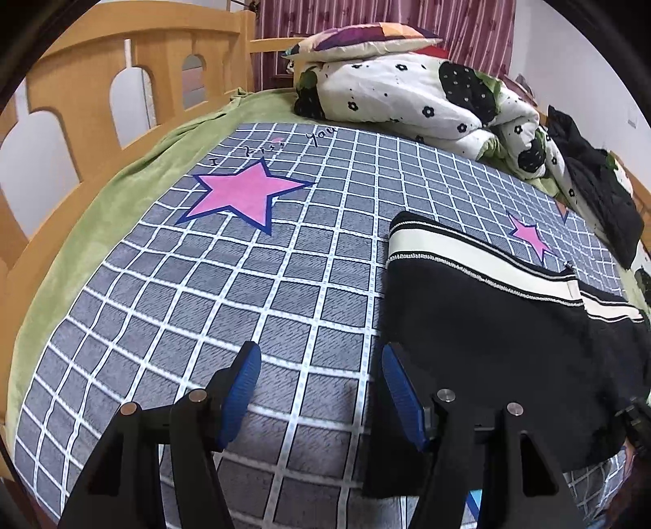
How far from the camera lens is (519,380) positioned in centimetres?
13.9

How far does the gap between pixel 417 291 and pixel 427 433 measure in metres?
0.141

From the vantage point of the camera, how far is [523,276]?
203 millimetres

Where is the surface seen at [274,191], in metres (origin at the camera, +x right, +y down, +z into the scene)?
(-0.064, -0.122, 0.315)

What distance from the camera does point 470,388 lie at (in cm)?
14.0

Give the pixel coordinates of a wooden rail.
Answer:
[81,94]

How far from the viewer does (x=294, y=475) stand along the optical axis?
0.400ft

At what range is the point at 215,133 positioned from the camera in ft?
1.455

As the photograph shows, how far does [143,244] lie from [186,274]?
8.9cm

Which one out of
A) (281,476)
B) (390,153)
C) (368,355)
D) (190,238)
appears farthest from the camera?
(390,153)

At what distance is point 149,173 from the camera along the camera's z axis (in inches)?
13.33

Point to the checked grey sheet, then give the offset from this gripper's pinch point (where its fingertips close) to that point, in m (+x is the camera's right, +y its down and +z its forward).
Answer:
(195, 293), offset (-0.113, -0.025, 0.075)

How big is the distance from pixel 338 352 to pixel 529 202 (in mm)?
555

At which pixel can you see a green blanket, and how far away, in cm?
[122,195], 29.0 cm

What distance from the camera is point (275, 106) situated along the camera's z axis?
0.628 m

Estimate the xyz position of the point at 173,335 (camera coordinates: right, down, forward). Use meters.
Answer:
(-0.123, 0.044, 0.179)

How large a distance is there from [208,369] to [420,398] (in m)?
0.151

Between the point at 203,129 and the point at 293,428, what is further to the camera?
the point at 203,129

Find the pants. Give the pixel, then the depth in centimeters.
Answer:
[488, 326], 16.7 centimeters

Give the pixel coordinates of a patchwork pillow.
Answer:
(366, 41)

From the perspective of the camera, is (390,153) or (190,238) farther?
(390,153)

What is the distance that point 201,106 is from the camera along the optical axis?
52.0 cm

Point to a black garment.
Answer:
(598, 195)
